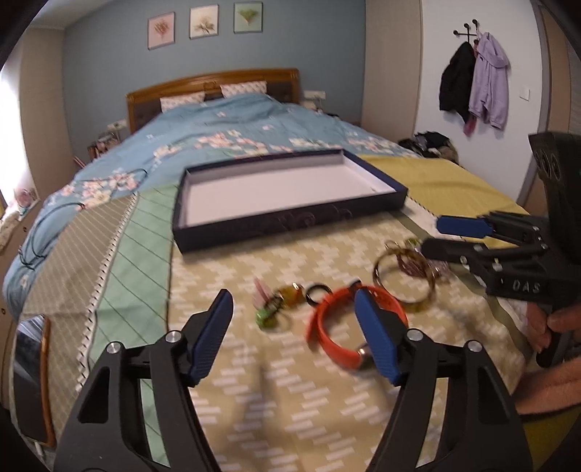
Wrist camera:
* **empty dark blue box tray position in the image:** (289, 219)
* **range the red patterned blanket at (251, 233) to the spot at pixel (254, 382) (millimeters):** red patterned blanket not visible
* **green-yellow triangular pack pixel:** not in frame
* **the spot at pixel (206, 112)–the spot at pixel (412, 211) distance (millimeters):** 1801
